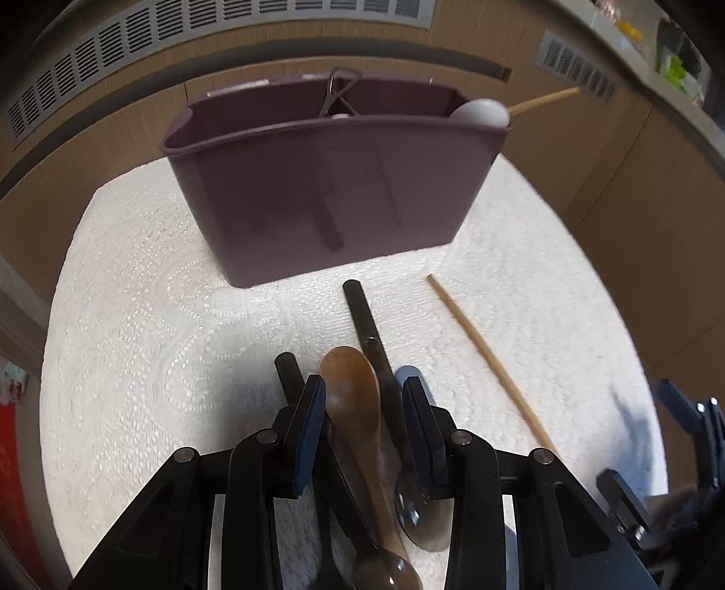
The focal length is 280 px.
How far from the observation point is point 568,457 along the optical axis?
5.13 inches

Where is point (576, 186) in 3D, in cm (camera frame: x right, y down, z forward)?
(57.4, -30.0, 55.5)

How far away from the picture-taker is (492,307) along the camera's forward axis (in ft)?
0.616

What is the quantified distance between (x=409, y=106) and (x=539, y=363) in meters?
0.208

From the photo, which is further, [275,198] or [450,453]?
[275,198]

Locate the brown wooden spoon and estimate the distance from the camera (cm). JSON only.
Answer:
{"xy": [357, 411], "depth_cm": 13.8}

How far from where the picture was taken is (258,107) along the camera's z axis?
0.140 m

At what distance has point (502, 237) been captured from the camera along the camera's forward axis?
229 millimetres

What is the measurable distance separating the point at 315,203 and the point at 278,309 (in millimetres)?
71

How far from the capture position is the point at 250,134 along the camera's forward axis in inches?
3.67

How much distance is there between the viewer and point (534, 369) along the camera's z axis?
165 millimetres

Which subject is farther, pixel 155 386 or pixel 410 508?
pixel 155 386

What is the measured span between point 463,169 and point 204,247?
0.190m

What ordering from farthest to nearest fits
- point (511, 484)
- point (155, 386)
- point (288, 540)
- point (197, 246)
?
1. point (197, 246)
2. point (155, 386)
3. point (288, 540)
4. point (511, 484)

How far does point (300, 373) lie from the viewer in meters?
0.151

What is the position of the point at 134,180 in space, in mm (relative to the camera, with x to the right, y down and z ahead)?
(-276, -144, 239)

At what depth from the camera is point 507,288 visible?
19.9cm

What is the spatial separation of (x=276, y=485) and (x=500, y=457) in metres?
0.067

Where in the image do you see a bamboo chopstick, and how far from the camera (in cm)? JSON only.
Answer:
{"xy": [492, 365], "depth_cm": 16.4}

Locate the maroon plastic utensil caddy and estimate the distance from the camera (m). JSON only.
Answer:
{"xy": [334, 182], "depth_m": 0.131}
